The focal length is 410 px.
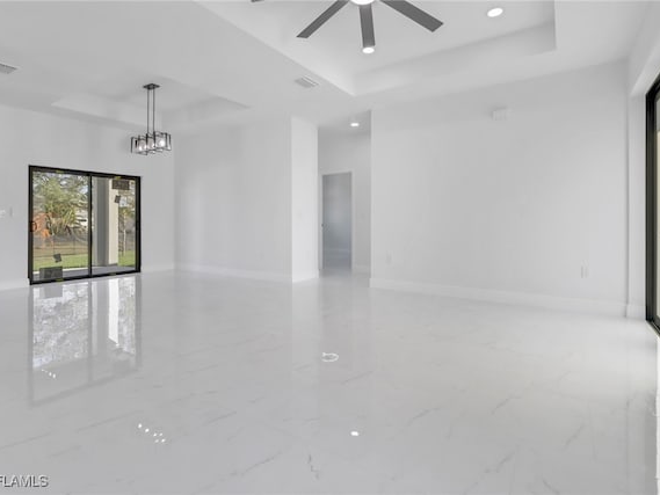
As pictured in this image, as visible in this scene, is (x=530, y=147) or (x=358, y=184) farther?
(x=358, y=184)

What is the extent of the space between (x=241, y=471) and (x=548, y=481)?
1.22 meters

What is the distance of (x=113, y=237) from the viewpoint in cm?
833

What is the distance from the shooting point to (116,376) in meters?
2.75

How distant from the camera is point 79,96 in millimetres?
6740

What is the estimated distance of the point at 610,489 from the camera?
5.05ft

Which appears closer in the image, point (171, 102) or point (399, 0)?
point (399, 0)

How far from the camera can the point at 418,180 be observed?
19.6 ft

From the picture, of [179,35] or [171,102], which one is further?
[171,102]

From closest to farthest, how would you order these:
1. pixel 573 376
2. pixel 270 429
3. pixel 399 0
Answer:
1. pixel 270 429
2. pixel 573 376
3. pixel 399 0

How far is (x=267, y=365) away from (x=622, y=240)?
4.16m

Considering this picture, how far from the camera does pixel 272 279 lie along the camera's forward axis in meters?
7.45

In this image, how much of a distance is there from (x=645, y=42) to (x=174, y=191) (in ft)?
27.0

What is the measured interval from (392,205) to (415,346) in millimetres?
3223

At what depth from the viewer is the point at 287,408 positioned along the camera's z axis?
7.38ft

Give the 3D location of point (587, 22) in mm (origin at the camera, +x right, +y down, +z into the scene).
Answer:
(2334, -2038, 3633)

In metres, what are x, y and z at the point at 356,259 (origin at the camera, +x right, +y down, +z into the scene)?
(0.57, 0.25, 8.65)

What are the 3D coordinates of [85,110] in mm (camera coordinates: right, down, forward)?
(-4084, -2286, 6884)

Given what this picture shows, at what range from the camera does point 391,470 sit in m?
1.68

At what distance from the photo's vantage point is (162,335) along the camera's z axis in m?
3.73

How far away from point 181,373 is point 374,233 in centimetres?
421

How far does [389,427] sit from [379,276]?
14.6 ft

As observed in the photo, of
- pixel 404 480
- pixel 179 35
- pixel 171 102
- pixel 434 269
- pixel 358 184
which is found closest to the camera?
pixel 404 480
